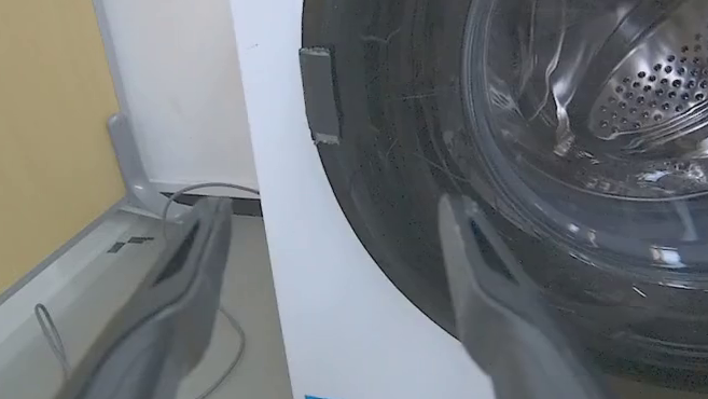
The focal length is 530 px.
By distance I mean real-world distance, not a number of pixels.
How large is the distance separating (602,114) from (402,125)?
0.495ft

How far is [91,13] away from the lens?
34.97 inches

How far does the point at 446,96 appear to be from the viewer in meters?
0.348

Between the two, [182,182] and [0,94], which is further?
[182,182]

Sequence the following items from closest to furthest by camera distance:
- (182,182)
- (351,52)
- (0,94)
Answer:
(351,52), (0,94), (182,182)

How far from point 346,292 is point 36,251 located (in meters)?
0.671

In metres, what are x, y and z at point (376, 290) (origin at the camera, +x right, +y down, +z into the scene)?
(0.017, 0.076, 0.441)

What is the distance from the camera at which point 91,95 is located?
92.5 centimetres

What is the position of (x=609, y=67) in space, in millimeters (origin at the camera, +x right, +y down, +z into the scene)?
(174, -90, 358)

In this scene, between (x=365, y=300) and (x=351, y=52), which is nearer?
(x=351, y=52)

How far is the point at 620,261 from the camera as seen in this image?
39.2 cm

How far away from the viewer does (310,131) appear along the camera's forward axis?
1.111 feet

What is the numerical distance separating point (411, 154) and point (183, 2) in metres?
0.702

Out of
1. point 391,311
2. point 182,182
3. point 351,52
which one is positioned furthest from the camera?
point 182,182

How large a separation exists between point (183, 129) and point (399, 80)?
79.0 centimetres

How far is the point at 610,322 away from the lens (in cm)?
37.9

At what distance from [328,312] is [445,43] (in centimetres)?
25.3

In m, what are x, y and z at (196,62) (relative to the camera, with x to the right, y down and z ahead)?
(-0.289, -0.250, 0.943)

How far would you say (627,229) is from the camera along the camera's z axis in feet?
1.312

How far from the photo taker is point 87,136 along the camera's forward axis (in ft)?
3.057

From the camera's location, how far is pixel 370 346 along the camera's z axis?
476mm

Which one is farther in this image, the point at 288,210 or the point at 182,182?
the point at 182,182

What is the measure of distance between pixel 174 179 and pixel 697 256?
95.3 cm
